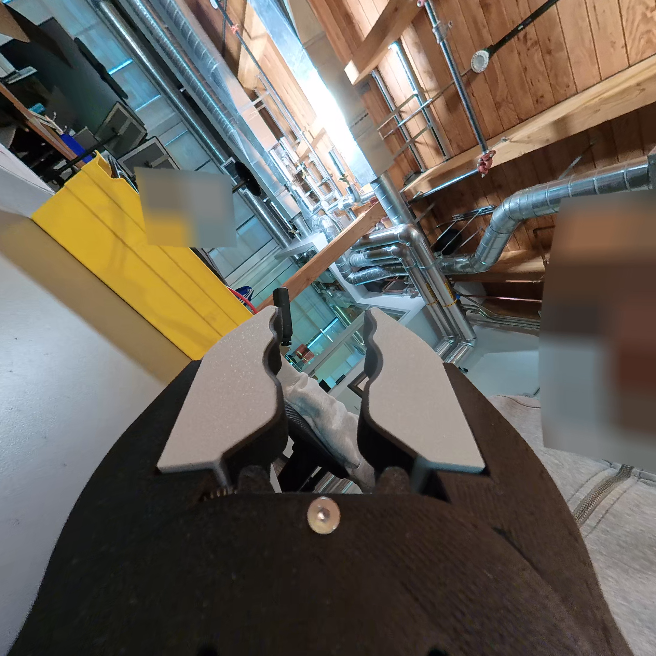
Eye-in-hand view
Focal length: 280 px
What's the camera's distance to point [588, 66]?
A) 2.8 ft
B) 5.8 ft
B
Point [251, 13] vs point [503, 50]: how much deeper into the scene is the first?
A) 7.1 ft
B) 3.3 ft
B
I want to know how far point [233, 318] is from the camera.
A) 0.7 ft
B) 1.2 ft
C) 0.4 ft
B
So how far is point [233, 318] from point [478, 147]?
A) 9.9 ft
B) 36.9 ft
C) 19.1 ft
D) 5.1 ft
A
Straight-line distance, point [422, 461] to point [49, 45]?
A) 9.5 ft
B) 5.8 ft
A
Is the distance from the camera to point [478, 147] greater than the distance to point [49, 45]?
A) No
B) Yes
B
